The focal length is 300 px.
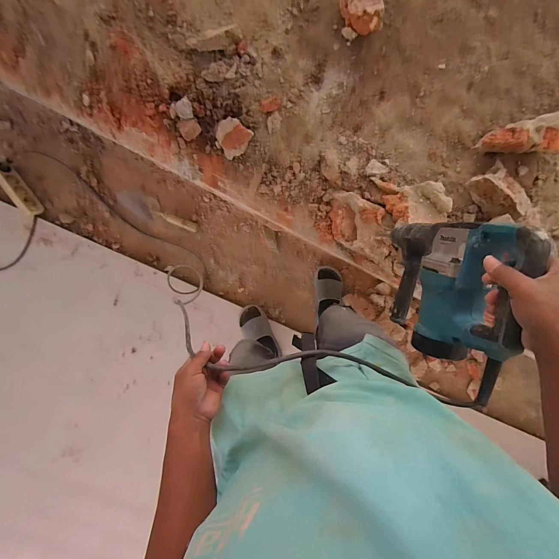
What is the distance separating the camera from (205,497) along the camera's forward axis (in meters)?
0.378

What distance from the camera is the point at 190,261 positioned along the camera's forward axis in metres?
1.238

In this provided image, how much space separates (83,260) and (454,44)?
1.457 meters

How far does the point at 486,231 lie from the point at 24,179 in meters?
1.454

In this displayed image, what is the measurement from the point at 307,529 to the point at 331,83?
1005 mm

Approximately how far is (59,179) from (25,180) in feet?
0.342

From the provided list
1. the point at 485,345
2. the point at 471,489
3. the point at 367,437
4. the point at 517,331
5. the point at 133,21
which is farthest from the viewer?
the point at 133,21

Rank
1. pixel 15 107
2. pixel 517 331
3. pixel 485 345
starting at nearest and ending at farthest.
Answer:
pixel 517 331 → pixel 485 345 → pixel 15 107

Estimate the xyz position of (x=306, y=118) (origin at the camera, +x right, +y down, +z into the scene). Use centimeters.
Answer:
(8.3, -46.1, 87.6)

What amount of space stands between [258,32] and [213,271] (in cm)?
78.3

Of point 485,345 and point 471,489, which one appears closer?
point 471,489

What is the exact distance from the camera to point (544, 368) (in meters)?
0.302

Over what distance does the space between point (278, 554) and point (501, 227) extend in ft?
1.369

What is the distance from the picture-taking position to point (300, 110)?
34.41 inches

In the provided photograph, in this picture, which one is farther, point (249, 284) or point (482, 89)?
point (249, 284)

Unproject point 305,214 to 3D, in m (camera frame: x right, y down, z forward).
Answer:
(0.087, -0.199, 0.934)

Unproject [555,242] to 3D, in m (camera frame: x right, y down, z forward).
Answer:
(0.811, -0.108, 0.817)

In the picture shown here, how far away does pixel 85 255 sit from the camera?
124.2 cm

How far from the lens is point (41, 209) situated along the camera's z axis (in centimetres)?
118.8

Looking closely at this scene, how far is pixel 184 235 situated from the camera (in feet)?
4.013

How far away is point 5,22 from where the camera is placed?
851 millimetres

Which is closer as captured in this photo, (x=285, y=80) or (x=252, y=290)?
(x=285, y=80)

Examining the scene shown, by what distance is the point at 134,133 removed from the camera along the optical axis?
880 millimetres
